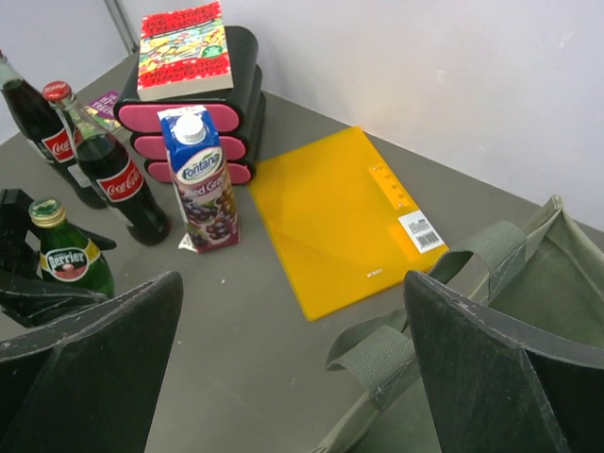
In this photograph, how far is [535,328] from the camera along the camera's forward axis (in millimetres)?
91

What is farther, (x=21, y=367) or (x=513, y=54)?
(x=513, y=54)

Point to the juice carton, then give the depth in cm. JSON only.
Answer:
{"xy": [203, 184], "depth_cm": 46.3}

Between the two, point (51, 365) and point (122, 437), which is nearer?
point (51, 365)

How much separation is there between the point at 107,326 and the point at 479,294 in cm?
22.6

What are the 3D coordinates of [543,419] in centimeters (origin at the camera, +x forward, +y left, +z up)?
(6.6, -4.4, -3.4)

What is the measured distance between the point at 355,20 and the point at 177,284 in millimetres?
569

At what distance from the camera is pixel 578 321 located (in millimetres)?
281

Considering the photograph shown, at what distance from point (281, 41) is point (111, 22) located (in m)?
0.50

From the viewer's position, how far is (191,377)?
495 millimetres

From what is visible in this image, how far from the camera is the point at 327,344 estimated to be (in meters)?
0.51

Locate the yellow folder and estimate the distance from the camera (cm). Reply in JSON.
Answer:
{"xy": [340, 217], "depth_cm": 61.5}

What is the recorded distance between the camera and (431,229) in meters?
0.58

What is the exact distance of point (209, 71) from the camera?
514 mm

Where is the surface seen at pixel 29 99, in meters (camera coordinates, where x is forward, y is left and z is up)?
(0.479, 0.356, 0.170)

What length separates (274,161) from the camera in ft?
2.27

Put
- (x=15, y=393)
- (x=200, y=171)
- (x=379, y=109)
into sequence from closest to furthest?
(x=15, y=393), (x=200, y=171), (x=379, y=109)

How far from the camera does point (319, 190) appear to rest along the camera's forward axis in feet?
2.13

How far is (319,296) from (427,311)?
1.408ft
